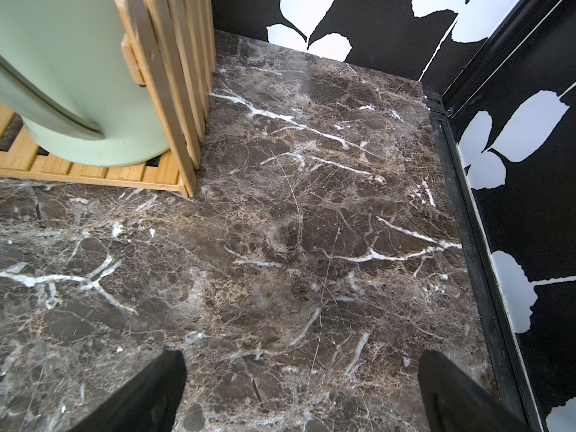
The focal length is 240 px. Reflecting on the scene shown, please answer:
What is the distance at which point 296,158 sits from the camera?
31.3 cm

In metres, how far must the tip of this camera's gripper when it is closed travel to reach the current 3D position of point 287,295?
0.15

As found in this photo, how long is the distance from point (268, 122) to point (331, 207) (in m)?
0.14

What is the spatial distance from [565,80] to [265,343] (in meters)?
0.47

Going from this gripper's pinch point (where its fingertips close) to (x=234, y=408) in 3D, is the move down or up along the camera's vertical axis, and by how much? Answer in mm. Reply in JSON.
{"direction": "down", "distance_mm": 93}

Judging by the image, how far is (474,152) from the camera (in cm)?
41.5

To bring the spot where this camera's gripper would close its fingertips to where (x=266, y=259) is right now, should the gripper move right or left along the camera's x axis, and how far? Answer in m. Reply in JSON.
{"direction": "left", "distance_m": 0.026}

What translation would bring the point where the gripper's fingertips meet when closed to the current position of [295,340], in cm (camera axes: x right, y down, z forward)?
(0.3, 5.6, 13.0)

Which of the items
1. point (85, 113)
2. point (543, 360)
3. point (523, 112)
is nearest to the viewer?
point (85, 113)

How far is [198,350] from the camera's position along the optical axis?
208 mm

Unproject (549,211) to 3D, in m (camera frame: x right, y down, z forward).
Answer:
(0.336, -0.005, 0.295)

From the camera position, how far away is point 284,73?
14.79 inches

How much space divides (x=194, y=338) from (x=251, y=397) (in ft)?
0.22

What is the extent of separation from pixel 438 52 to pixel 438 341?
0.42m

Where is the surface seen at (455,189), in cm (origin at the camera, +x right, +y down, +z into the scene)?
(26.4, -3.8, 36.9)

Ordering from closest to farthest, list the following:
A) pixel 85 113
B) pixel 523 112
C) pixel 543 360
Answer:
pixel 85 113, pixel 543 360, pixel 523 112

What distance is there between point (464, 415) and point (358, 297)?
0.619 feet

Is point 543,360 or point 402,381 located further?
point 543,360

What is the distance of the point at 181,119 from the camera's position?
21.9cm

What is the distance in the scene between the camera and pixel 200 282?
0.23 meters

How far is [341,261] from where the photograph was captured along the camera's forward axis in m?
0.26

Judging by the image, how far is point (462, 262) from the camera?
0.29 metres

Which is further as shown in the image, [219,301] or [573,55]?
[573,55]

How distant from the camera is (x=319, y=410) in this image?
0.669 feet

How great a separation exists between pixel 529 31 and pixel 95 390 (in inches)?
25.30

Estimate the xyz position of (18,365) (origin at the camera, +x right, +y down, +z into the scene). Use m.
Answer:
(-0.200, 0.104, 0.186)

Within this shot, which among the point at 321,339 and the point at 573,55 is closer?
the point at 321,339
